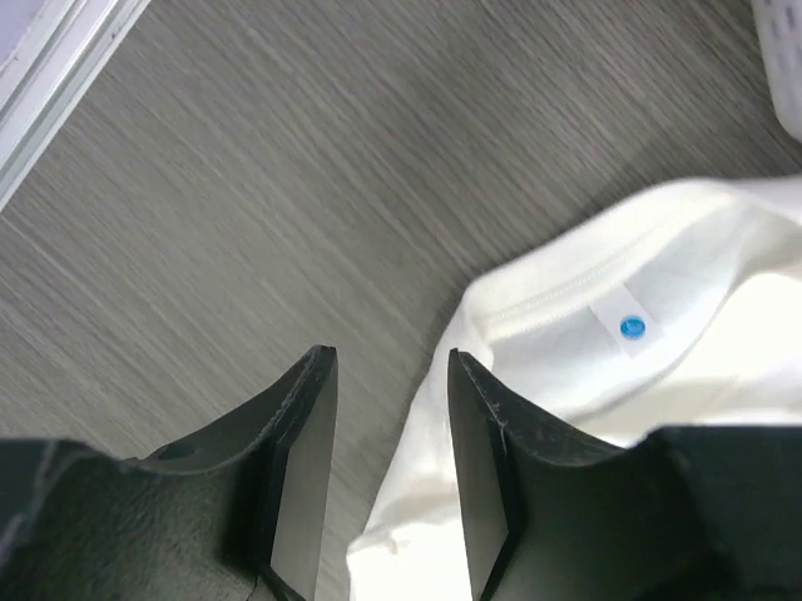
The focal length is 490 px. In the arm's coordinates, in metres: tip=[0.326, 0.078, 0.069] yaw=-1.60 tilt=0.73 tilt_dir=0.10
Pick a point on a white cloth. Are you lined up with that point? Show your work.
White cloth: pixel (694, 259)
Going straight down, the gripper lands at: (407, 326)
Gap right in the image ≈ 0.108 m
Gap up in the image ≈ 0.029 m
Image right, in the arm's axes = (cos(yaw), sin(yaw)) = (cos(-1.60), sin(-1.60)) = (-0.029, -1.000)
Image up, in the arm's axes = (-sin(yaw), cos(yaw)) = (1.000, -0.029)
Move = gap right × image right + gap up × image up = 0.108 × (-0.029, -1.000) + 0.029 × (1.000, -0.029) = (0.026, -0.109) m
Target = tip + move = (0.326, 0.078) + (0.026, -0.109) = (0.352, -0.031) m
Length of the move = √(0.026² + (-0.109)²) = 0.112 m
Lined up (within 0.02 m)? 0.112 ≥ 0.02, so no
